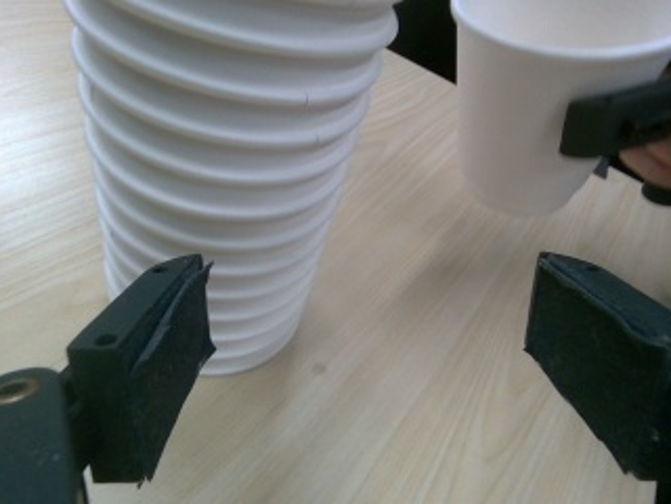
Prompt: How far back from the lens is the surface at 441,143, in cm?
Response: 39.0

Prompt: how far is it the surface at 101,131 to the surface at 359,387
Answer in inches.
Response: 5.7

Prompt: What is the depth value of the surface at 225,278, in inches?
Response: 5.9

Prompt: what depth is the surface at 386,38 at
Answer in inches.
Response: 4.6

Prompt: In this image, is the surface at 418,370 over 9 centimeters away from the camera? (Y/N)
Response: Y.

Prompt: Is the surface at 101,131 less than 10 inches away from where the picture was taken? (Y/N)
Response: Y.

